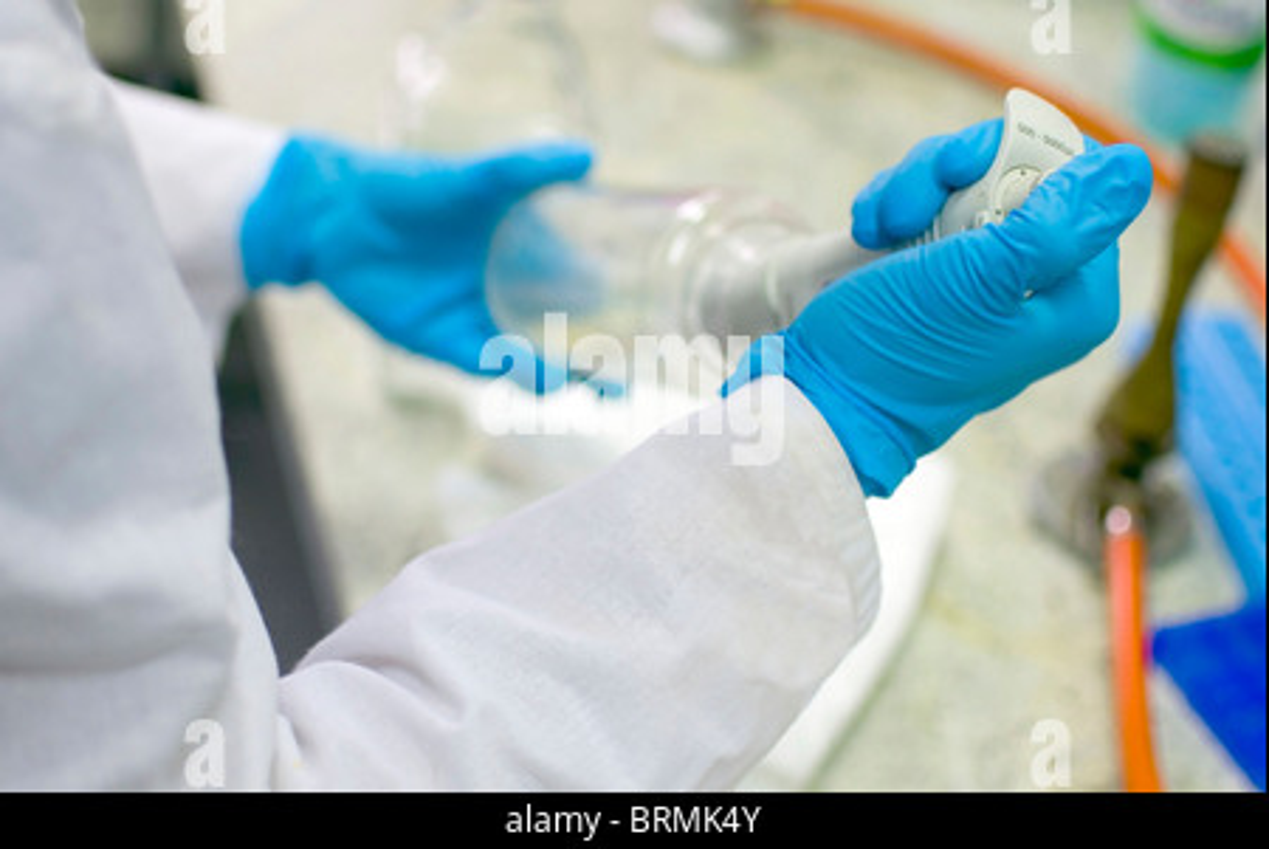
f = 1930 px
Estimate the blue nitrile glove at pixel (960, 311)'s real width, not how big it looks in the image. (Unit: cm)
Approx. 9.9 cm.
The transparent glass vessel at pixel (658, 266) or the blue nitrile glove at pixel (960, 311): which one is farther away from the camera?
The transparent glass vessel.
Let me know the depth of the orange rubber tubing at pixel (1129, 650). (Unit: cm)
Approx. 99.6 cm.
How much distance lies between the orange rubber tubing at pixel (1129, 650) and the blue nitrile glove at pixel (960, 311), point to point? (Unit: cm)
Approx. 32.2 cm.
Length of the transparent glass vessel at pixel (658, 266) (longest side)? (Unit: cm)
Approx. 19.0 cm.
